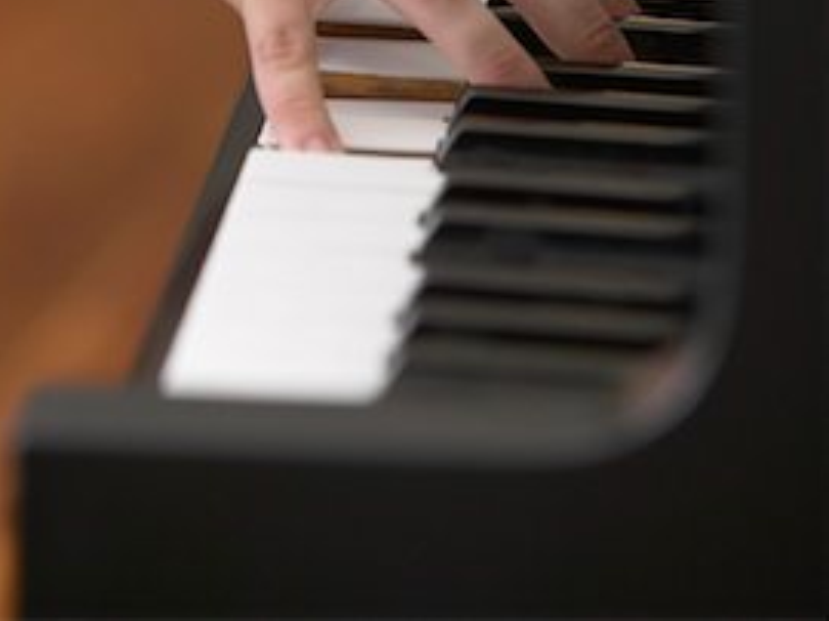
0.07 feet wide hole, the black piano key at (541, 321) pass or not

yes

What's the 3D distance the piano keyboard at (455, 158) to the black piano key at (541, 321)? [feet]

0.4

